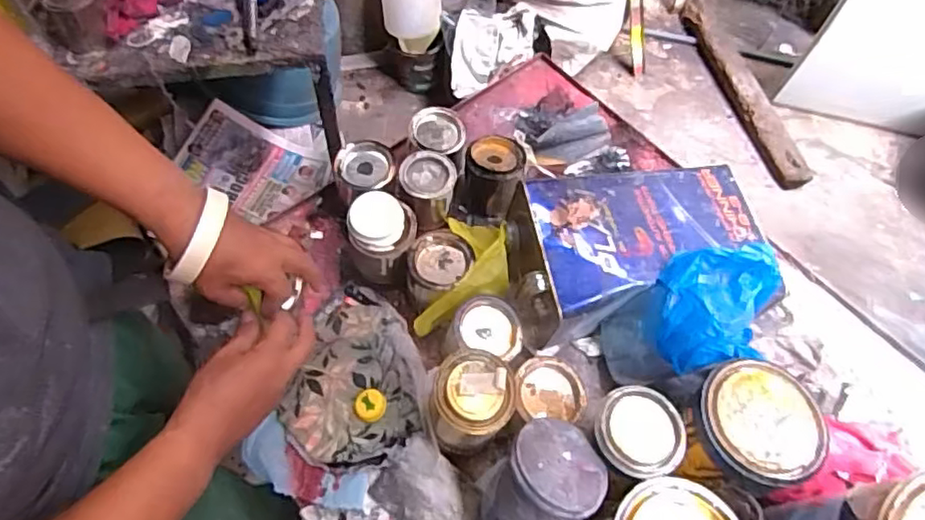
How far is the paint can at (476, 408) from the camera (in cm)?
57.4
